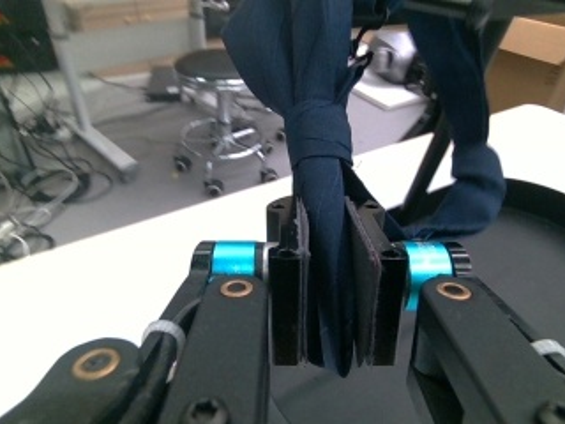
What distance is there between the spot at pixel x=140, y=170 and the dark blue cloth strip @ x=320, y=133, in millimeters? It comes to 1519 millimeters.
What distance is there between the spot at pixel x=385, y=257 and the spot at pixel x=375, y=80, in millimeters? It comes to 2458 millimeters.
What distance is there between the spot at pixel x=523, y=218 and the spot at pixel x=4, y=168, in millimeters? It comes to 1511 millimeters.
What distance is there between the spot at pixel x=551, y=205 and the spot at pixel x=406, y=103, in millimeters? It comes to 1963 millimeters.
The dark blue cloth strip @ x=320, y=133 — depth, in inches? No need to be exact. I'd estimate 4 inches.
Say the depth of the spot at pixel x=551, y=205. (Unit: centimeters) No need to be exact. 32 centimeters.
